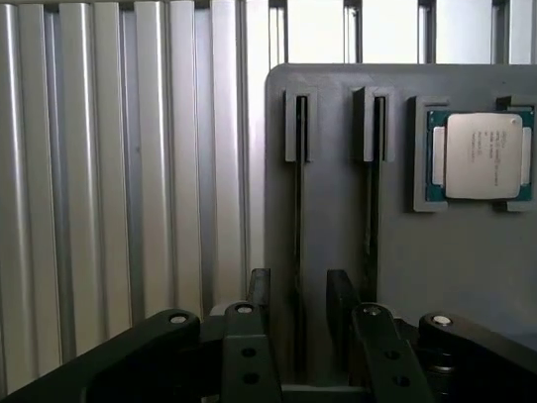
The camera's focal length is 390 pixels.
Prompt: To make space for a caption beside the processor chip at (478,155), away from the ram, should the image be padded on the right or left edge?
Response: right

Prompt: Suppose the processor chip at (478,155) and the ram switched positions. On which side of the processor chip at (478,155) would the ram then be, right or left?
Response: right

